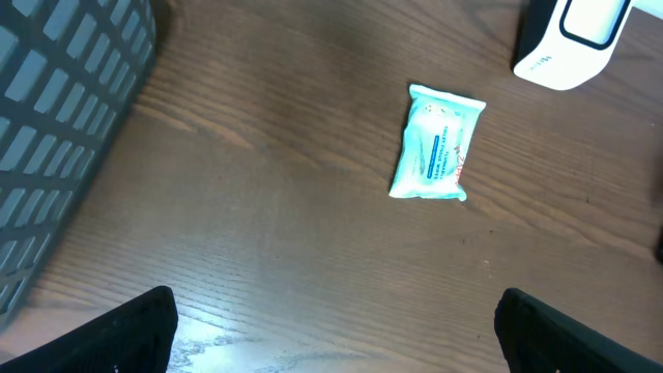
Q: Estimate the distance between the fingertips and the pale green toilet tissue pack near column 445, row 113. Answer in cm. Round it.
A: I'd put it at 32 cm.
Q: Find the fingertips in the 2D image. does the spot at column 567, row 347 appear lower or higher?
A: In the 2D image, the spot at column 567, row 347 appears lower than the fingertips.
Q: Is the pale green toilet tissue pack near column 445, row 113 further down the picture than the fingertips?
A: No.
